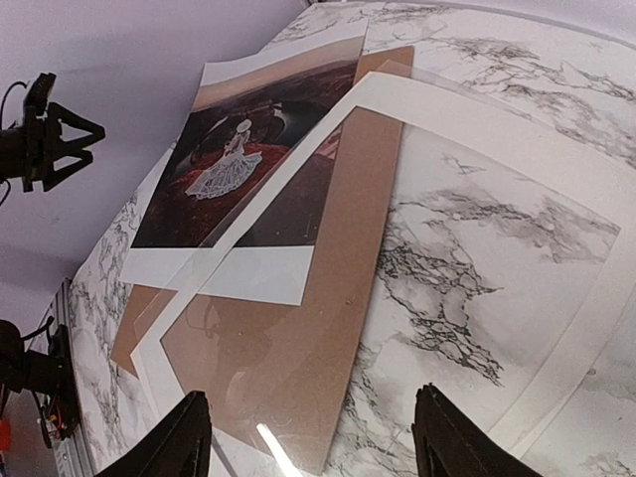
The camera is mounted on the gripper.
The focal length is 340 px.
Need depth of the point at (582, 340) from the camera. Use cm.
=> 14.3 centimetres
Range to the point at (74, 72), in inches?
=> 16.0 inches
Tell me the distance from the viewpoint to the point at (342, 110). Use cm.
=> 33.0 centimetres
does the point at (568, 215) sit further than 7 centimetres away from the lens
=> yes
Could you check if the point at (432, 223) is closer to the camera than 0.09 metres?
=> no
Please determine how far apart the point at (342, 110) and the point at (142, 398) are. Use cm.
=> 35.9 centimetres
